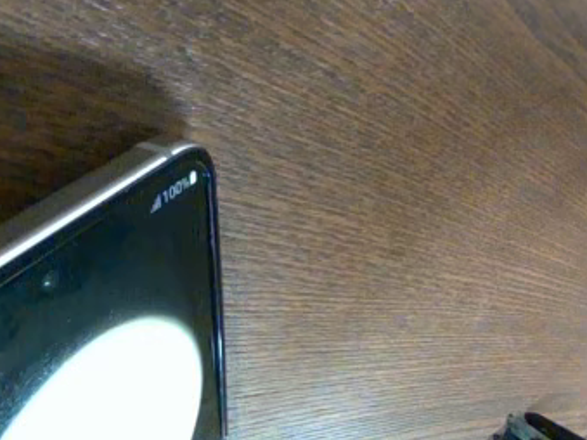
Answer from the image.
(1) What is the distance between the camera and the point at (208,371)?
Solution: 10.9cm
(2) Nearer to camera: the point at (364,158), or the point at (52,246)?
Solution: the point at (52,246)
(3) Say which is nearer to the lens: the point at (539,278) or the point at (508,125).
Solution: the point at (508,125)
(4) How far is the point at (180,146) from where the picture was taken?
Solution: 8.4cm
(5) Can you estimate how far the point at (118,38) is from the point at (208,371)?
Solution: 6.4cm
(6) Find the depth of the point at (118,38).
Solution: 8.0cm
